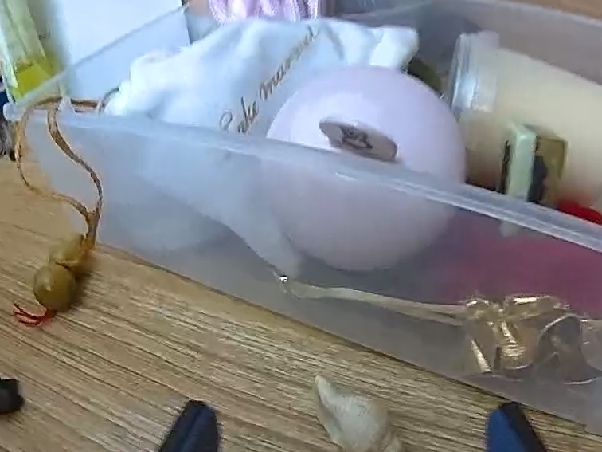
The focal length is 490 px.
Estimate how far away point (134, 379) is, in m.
0.16
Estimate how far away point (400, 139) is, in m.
0.12
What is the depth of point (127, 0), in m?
0.26
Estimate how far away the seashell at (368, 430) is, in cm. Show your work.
Real size ≈ 1.7 cm
Edges: (338, 448), (390, 419)
Size in pixels = √((390 - 338)² + (448 - 419)²) = 60 px
Depth = focal length · real size / size in pixels = 490 · 1.7 / 60 = 13.9 cm
